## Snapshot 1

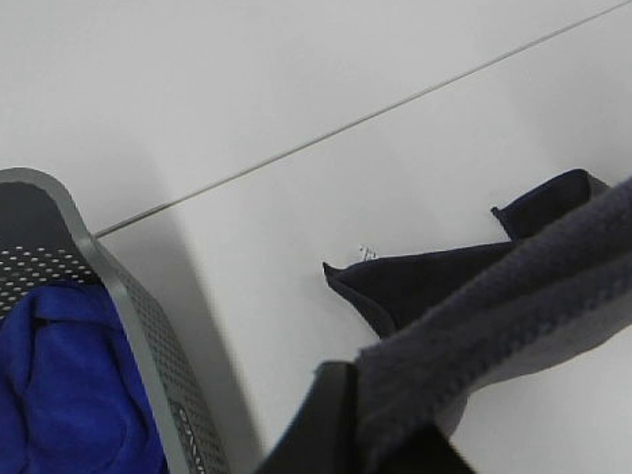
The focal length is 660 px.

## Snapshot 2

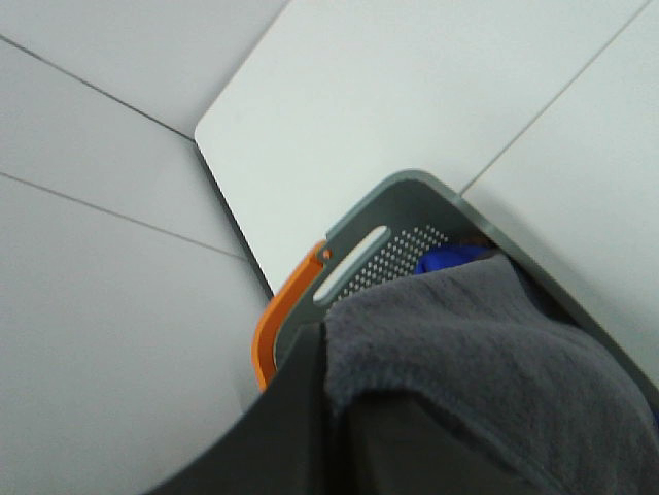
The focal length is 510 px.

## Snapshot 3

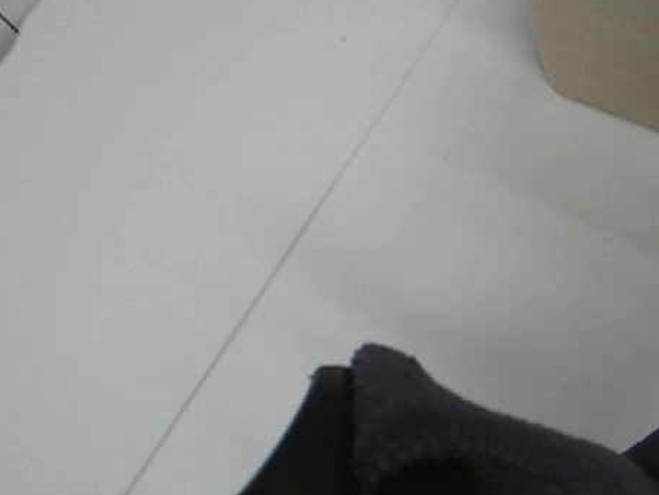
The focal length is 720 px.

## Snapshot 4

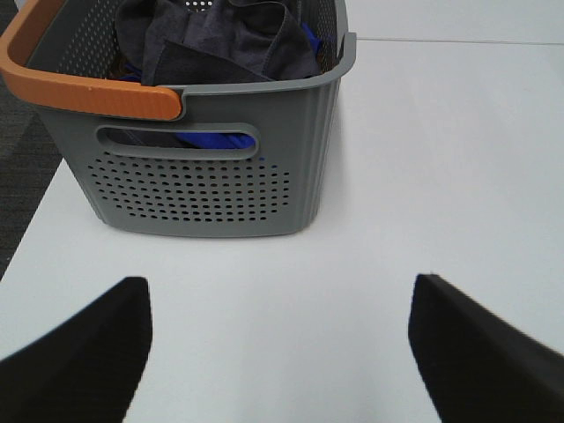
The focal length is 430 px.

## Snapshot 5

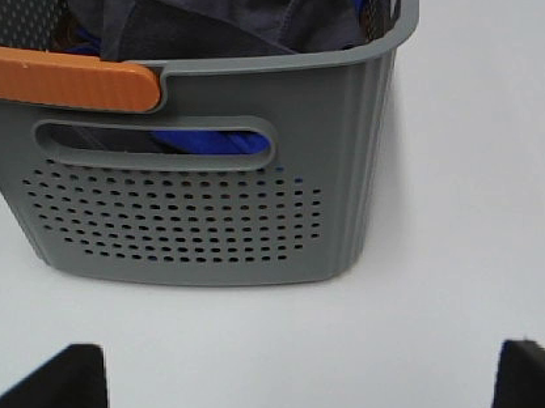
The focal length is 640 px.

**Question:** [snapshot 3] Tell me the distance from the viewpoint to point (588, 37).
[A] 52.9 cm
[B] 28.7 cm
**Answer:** A

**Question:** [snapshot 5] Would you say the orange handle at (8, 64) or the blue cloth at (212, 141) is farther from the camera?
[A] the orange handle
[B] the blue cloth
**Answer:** B

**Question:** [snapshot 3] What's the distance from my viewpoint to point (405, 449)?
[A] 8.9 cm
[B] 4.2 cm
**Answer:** A

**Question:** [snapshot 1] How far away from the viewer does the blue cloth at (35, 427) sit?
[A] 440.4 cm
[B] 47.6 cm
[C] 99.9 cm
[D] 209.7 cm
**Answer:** B

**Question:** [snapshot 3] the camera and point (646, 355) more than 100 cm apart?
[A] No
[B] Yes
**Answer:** A

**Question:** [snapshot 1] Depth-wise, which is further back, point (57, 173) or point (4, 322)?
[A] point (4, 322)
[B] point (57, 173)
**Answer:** B

